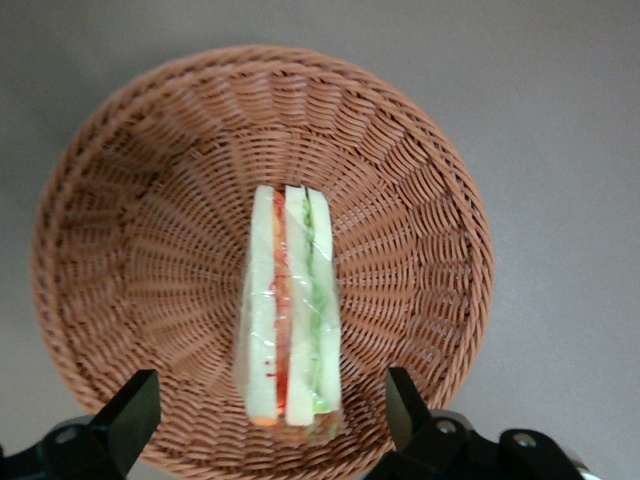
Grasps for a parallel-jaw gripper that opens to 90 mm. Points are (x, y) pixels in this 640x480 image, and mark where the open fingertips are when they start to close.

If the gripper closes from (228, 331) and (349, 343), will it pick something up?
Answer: Yes

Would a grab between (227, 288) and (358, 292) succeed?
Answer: Yes

